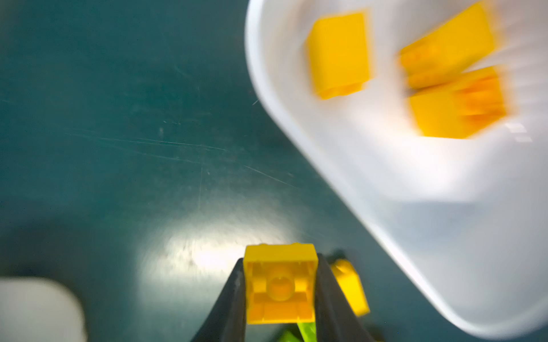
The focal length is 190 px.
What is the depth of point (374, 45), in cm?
14.7
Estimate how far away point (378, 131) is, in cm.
15.8
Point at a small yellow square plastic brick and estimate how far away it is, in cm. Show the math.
Pixel: (280, 267)
Endpoints: (280, 245), (282, 322)
Apparent span = sqrt((282 - 280)^2 + (322 - 245)^2) = 77 px
Real span: about 3.2 cm
Depth = focal length * real span / apparent span = 190 * 3.2 / 77 = 7.9 cm
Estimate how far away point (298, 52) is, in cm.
14.1
